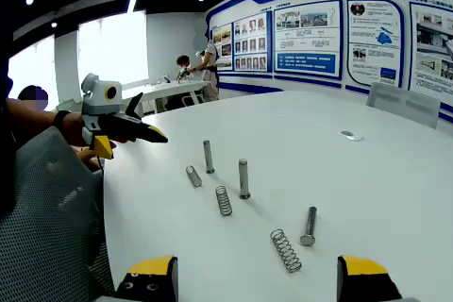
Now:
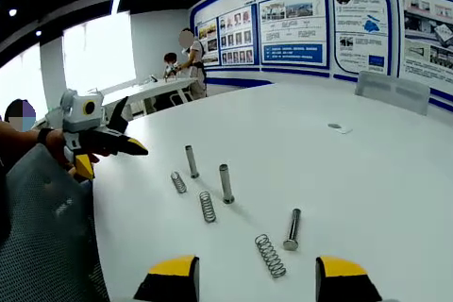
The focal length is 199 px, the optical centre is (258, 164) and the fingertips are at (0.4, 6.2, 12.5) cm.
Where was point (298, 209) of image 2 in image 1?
[314, 207]
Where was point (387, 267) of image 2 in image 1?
[403, 266]
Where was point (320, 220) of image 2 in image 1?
[335, 218]
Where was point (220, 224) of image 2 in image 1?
[235, 218]
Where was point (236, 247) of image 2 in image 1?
[251, 241]
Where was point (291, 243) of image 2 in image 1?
[308, 238]
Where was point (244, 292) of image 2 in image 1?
[259, 286]
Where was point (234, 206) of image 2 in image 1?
[250, 201]
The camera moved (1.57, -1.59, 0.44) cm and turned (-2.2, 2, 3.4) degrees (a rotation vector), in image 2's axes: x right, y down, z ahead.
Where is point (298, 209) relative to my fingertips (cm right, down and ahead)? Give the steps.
In image 1: (314, 207)
Lens distortion: small
Without the rotation = (314, 207) rotated by (2.2, -2, -3.4) degrees = (308, 196)
Parallax in y = 196 - 209 = -13 px
Pixels from centre = 196 - 164 = 32 px
Depth = (focal length × move down - pixels from centre × move ahead) / parallax = (199 × (-1.59) - 32 × 0.44) / (-13) = (-316.41 - 14.08) / (-13) = -330.49 / (-13) = 25.4 cm
Right of the camera ≈ 5.2 cm
Down from the camera ≈ 5.9 cm
Offset = (right, down, depth) - fingertips = (5.2, 5.9, 25.4) - (0.4, 6.2, 12.5) = (4.8, -0.3, 12.9) cm
If I closed now, would that point be between the fingertips? no
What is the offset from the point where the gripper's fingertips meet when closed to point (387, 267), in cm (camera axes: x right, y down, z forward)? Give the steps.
In image 1: (403, 266)
Lens distortion: large, but it has little effect on this depth
Without the rotation = (403, 266) rotated by (2.2, -2, -3.4) degrees = (395, 246)
Parallax in y = 246 - 267 = -21 px
Pixels from centre = 246 - 164 = 82 px
Depth = (focal length × move down - pixels from centre × move ahead) / parallax = (199 × (-1.59) - 82 × 0.44) / (-21) = (-316.41 - 36.08) / (-21) = -352.49 / (-21) = 16.8 cm
Right of the camera ≈ 14.5 cm
Down from the camera ≈ 11.7 cm
Offset = (right, down, depth) - fingertips = (14.5, 11.7, 16.8) - (0.4, 6.2, 12.5) = (14.1, 5.5, 4.3) cm
If I closed now, would that point be between the fingertips? no
